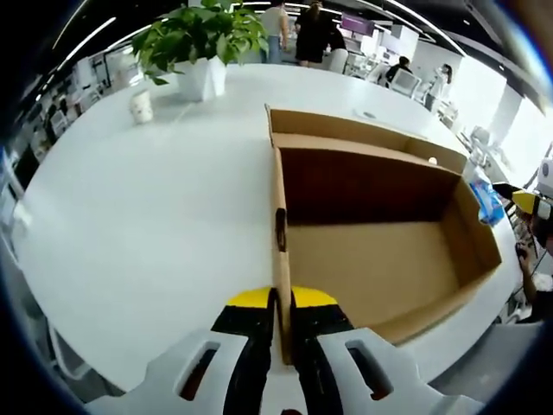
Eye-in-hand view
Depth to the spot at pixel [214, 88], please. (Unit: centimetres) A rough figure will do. Looks like 40 centimetres.
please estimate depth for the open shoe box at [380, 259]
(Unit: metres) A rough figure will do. Looks like 0.18 metres.
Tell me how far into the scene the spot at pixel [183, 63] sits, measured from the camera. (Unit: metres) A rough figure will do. About 0.28 metres from the camera.
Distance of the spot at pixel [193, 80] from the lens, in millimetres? Close to 346 millimetres.
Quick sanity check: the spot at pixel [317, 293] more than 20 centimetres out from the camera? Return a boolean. false
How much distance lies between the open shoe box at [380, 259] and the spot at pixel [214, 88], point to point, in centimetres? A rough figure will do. Looks like 53 centimetres.
